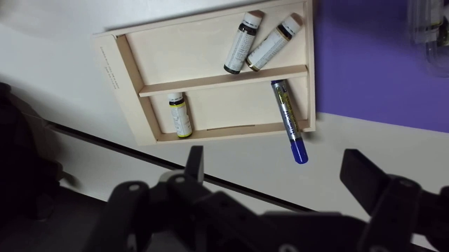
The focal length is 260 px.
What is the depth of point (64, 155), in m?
0.508
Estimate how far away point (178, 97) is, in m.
0.381
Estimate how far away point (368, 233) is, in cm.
7.6
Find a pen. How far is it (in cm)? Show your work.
Pixel: (289, 120)
Edges: (278, 80), (303, 163)
Span in the image = √((303 − 278)² + (163 − 80)²) = 87 px
True span ≈ 12.3 cm
Distance from the camera = focal length × true span / span in the image = 260 × 12.3 / 87 = 36.8 cm
